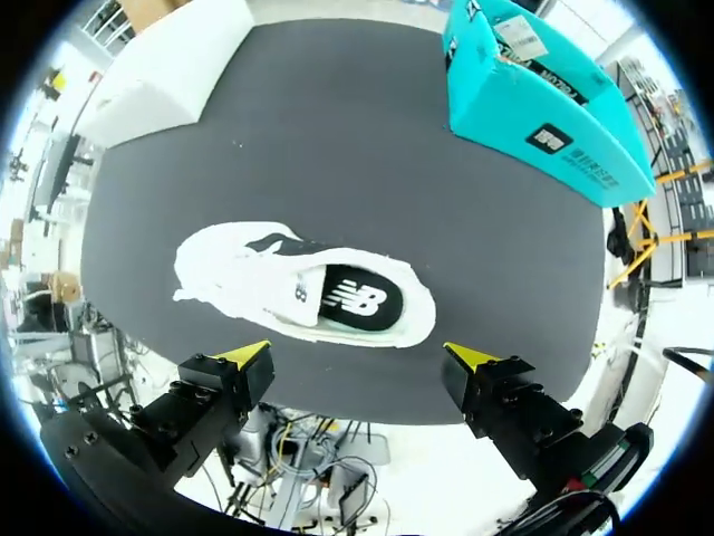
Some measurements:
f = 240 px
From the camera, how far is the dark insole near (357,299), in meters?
0.231 meters
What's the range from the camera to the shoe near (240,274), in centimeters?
19.5 centimeters
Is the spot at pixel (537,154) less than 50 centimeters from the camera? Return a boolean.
True
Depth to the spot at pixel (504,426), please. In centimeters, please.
4.7 centimeters
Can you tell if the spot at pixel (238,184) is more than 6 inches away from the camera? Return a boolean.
True
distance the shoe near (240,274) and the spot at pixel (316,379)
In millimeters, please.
166 millimeters
